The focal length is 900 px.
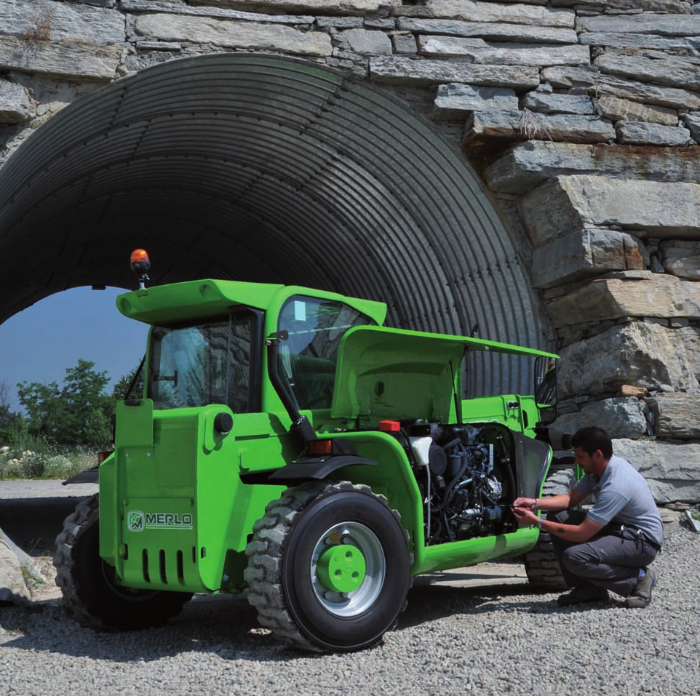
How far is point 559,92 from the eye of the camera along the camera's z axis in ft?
31.4

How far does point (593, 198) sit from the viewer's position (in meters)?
9.20

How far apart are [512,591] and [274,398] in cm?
283

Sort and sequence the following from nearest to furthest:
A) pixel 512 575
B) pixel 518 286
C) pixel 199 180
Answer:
pixel 512 575 < pixel 518 286 < pixel 199 180

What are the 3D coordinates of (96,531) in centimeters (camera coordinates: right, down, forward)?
(-164, 118, 582)

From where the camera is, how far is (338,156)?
10.2 metres

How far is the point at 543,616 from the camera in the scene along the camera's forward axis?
5.61 m

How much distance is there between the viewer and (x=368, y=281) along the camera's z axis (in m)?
11.8

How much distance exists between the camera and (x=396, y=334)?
222 inches

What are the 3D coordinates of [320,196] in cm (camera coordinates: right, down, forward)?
(-36, -185, 1104)

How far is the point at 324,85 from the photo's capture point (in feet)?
30.3

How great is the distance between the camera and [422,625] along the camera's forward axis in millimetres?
5628

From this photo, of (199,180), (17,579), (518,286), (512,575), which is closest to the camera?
(17,579)

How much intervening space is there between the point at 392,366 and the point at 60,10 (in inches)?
199

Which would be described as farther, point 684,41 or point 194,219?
point 194,219

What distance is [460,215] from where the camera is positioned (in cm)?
992

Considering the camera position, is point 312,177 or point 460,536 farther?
point 312,177

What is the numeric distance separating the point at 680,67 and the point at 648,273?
8.08 feet

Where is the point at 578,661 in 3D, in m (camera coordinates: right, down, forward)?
(1.14, 1.57, 4.52)

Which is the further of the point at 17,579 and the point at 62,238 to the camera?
the point at 62,238

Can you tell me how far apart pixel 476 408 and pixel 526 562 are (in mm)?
1217

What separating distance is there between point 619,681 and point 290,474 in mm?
1935

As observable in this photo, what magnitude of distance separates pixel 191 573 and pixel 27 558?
3486mm
